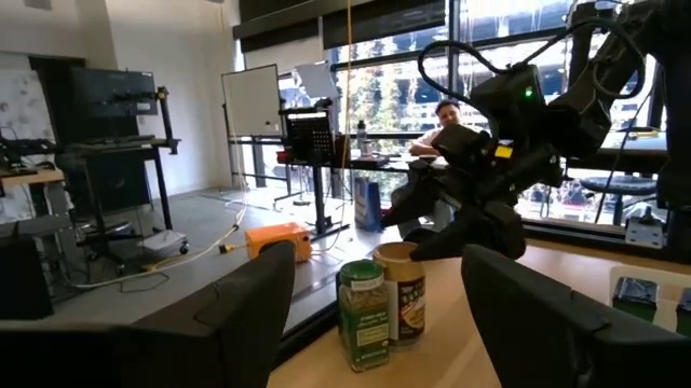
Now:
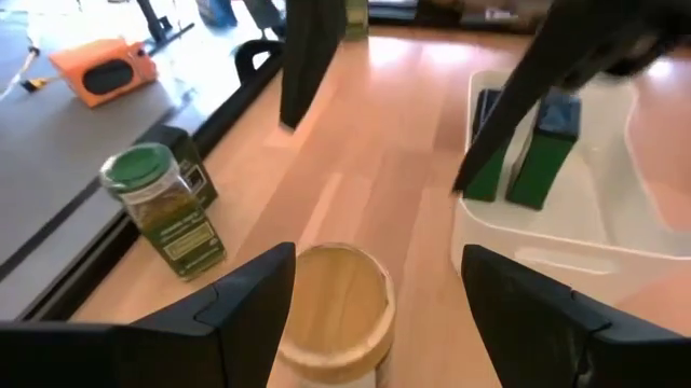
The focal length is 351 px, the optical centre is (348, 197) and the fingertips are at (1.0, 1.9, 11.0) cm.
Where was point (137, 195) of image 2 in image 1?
[360, 284]
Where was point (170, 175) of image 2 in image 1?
[380, 278]
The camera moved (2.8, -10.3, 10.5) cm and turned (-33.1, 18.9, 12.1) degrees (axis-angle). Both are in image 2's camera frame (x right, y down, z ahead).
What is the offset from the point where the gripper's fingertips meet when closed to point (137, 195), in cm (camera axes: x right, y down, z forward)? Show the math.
In image 1: (360, 284)
Lens distortion: small
Corrected for the turn = (360, 284) rotated by (33.1, -18.9, -12.1) degrees = (234, 82)
Parallax in y = 82 - 195 = -113 px
Pixels from centre = 82 - 197 = -115 px
Depth = (focal length · move down - pixels from centre · move ahead) / parallax = (351 · (-10.3) - (-115) · 10.5) / (-113) = (-3615.3 - (-1207.5)) / (-113) = -2407.8 / (-113) = 21.3 cm
Right of the camera ≈ -13.0 cm
Down from the camera ≈ -0.1 cm
From the fingertips = (right, down, depth) - fingertips = (-13.0, -0.1, 21.3) - (1.0, 1.9, 11.0) = (-14.0, -2.0, 10.3) cm
Is that point where the fingertips would close? no
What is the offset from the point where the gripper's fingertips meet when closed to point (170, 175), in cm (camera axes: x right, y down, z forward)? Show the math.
In image 1: (380, 278)
Lens distortion: small
Corrected for the turn = (380, 278) rotated by (33.1, -18.9, -12.1) degrees = (253, 72)
Parallax in y = 72 - 175 = -103 px
Pixels from centre = 72 - 197 = -125 px
Depth = (focal length · move down - pixels from centre · move ahead) / parallax = (351 · (-10.3) - (-125) · 10.5) / (-103) = (-3615.3 - (-1312.5)) / (-103) = -2302.8 / (-103) = 22.4 cm
Right of the camera = (x - centre x) · depth / focal length = (170 - 348) · 22.4 / 351 = -11.4 cm
Down from the camera = (y - centre y) · depth / focal length = (175 - 197) · 22.4 / 351 = -1.4 cm
From the fingertips = (right, down, depth) - fingertips = (-11.4, -1.4, 22.4) - (1.0, 1.9, 11.0) = (-12.4, -3.3, 11.4) cm
Is that point where the fingertips would close? no
